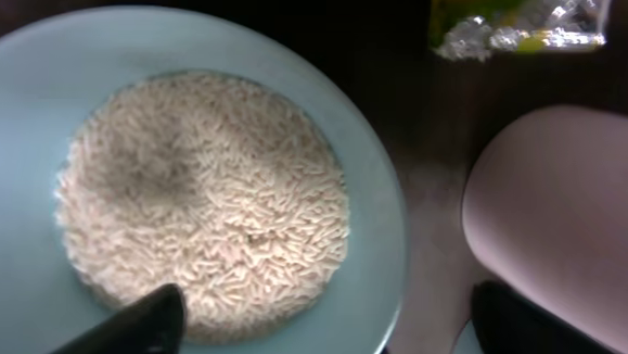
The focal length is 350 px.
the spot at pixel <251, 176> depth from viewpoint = 11.5 centimetres.
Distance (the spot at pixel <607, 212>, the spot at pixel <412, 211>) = 6.3 centimetres.
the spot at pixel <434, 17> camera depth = 10.0 centimetres.
